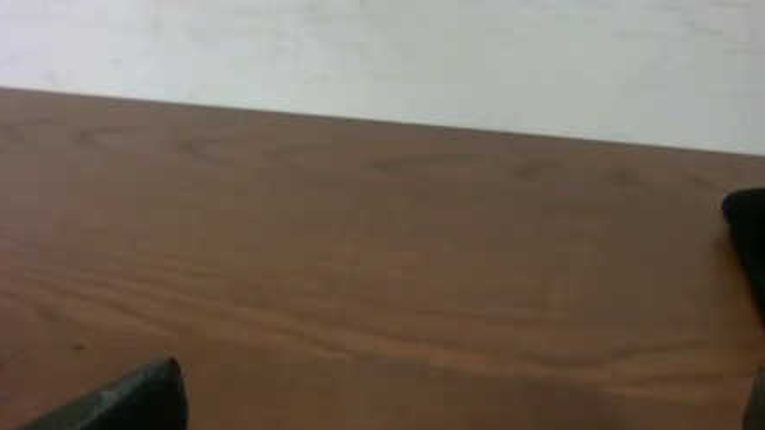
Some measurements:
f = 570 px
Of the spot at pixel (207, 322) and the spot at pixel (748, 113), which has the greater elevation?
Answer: spot at pixel (748, 113)
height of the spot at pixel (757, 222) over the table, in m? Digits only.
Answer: 0.026
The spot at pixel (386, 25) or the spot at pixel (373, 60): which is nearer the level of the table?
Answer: spot at pixel (373, 60)
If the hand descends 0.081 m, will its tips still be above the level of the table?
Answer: yes
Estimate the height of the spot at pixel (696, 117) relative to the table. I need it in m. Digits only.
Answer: 0.035
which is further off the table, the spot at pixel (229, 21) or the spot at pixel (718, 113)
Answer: spot at pixel (229, 21)
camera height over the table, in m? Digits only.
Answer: 0.247
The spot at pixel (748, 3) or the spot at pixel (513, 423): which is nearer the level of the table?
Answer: spot at pixel (513, 423)
